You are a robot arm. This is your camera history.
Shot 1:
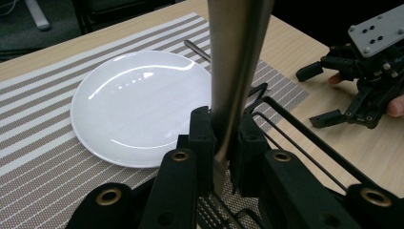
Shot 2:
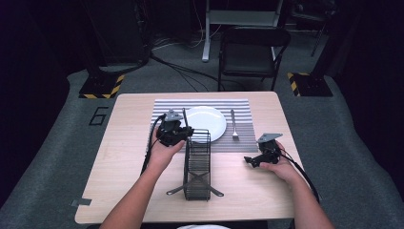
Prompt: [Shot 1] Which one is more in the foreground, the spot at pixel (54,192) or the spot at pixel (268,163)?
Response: the spot at pixel (268,163)

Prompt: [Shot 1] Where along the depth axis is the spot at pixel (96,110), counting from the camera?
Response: 10.9 inches

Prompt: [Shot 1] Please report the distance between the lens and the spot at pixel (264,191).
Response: 3.1 inches

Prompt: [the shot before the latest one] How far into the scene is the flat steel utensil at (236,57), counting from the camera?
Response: 2.2 inches

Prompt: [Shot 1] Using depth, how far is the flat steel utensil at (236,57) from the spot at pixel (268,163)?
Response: 1.5 inches

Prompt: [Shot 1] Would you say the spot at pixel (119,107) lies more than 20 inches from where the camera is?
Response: nope

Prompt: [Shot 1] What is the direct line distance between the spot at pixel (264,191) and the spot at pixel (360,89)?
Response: 10.9 inches

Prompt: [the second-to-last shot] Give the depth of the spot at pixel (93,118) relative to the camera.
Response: 10.6 inches

